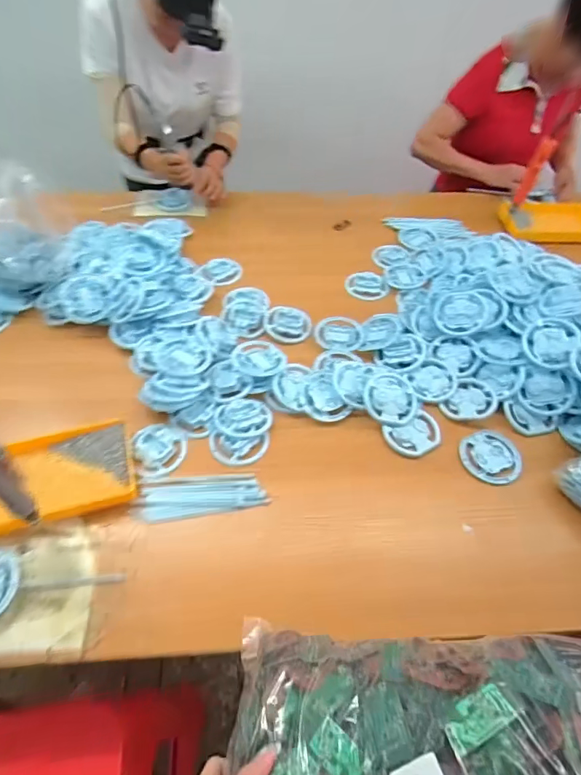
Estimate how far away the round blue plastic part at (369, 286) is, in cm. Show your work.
Endpoints: (344, 286), (388, 286)
Real size ≈ 10.8 cm
Apparent size = 388 - 344 = 44 px
Focal length ≈ 450 px
Distance from the camera = focal length · real size / apparent size = 450 · 10.8 / 44 = 110.5 cm
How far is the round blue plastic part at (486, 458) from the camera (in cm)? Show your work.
Endpoints: (459, 458), (521, 458)
Real size ≈ 11.1 cm
Apparent size = 521 - 459 = 62 px
Distance from the camera = focal length · real size / apparent size = 450 · 11.1 / 62 = 80.6 cm
